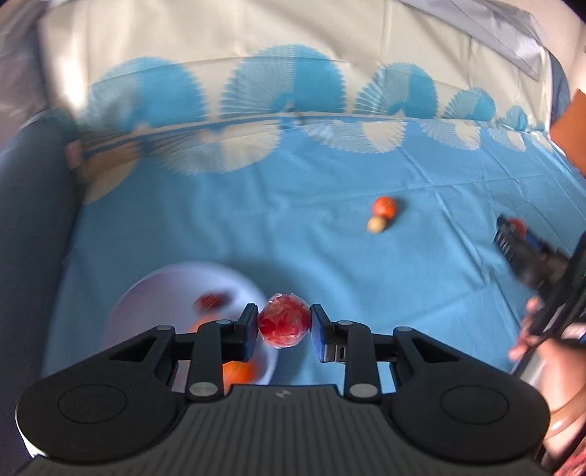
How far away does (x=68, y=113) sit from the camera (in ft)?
1.215

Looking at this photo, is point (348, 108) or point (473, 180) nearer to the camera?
point (473, 180)

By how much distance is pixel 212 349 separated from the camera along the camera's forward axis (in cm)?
8.0

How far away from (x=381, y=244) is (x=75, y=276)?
1.509 ft

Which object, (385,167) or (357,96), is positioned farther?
(357,96)

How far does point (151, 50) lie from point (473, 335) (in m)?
0.698

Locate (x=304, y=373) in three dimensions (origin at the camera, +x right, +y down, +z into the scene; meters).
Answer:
(0.021, 0.138, 0.267)

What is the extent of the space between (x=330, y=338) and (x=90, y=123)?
576 mm

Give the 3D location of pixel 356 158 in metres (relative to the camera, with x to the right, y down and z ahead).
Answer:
(0.137, -0.166, 0.495)

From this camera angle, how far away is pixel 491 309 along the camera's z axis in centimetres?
30.7

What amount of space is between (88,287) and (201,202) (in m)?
0.222

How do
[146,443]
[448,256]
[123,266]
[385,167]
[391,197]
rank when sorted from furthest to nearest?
[385,167]
[391,197]
[448,256]
[123,266]
[146,443]

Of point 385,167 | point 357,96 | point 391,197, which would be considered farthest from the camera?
point 357,96

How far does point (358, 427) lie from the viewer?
0.047m

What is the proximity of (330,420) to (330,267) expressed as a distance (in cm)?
30.7

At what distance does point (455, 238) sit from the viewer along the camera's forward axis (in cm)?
38.7

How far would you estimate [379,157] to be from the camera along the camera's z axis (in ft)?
1.649

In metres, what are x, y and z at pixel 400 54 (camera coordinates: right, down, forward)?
(0.272, -0.451, 0.486)

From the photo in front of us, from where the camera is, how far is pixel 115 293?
30.9cm

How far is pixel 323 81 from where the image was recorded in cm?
50.2

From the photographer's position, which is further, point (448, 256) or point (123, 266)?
point (448, 256)

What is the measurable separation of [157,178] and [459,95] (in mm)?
817

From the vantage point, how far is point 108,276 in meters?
0.324
